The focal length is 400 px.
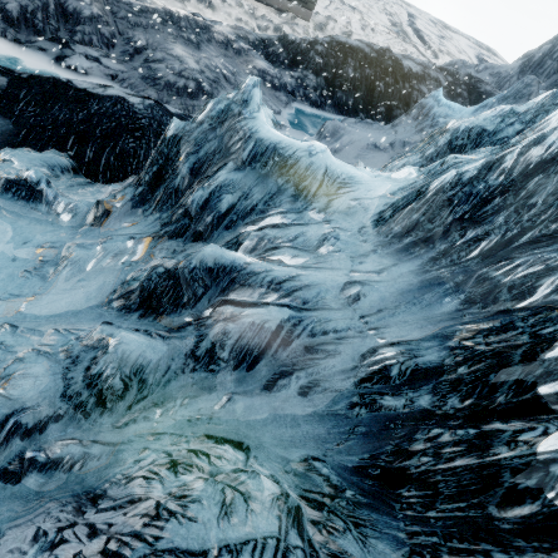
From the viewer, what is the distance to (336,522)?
1.56 meters

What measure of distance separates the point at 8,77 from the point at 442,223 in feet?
29.6

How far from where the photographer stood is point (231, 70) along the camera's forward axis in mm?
14151

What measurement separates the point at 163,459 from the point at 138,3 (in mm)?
15118

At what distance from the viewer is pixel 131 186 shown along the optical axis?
465cm

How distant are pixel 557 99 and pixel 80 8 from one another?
12804 millimetres

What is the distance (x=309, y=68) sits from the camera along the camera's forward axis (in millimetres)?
17530

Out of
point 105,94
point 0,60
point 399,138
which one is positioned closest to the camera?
point 105,94

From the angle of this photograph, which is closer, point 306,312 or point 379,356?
point 379,356

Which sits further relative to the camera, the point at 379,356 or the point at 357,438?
the point at 379,356

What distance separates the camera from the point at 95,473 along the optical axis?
240cm

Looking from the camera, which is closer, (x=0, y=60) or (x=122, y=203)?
(x=122, y=203)

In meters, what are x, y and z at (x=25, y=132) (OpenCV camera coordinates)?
(-4.44, -2.61, 7.03)

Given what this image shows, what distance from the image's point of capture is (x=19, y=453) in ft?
8.62

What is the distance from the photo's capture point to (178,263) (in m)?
3.18

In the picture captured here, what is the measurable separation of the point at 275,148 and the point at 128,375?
7.88ft

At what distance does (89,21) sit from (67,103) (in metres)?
5.83

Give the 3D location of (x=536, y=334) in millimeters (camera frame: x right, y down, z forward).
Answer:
(1205, 251, 1862)

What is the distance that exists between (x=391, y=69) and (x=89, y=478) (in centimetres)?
2215

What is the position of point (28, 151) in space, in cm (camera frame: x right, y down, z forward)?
(-403, -209, 646)

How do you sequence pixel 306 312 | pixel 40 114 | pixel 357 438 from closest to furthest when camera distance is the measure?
1. pixel 357 438
2. pixel 306 312
3. pixel 40 114

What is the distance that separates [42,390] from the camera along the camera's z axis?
2774mm

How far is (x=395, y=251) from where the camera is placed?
2921mm
